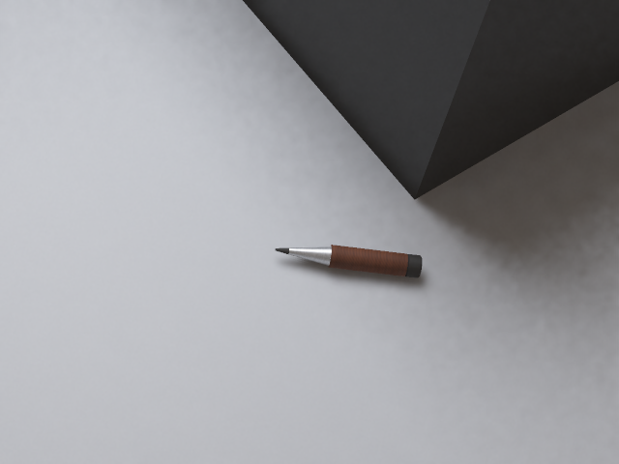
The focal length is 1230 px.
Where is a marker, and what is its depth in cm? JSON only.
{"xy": [360, 259], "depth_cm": 86.5}
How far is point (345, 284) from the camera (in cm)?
87.1
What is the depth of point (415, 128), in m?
0.867
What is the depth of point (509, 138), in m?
0.943
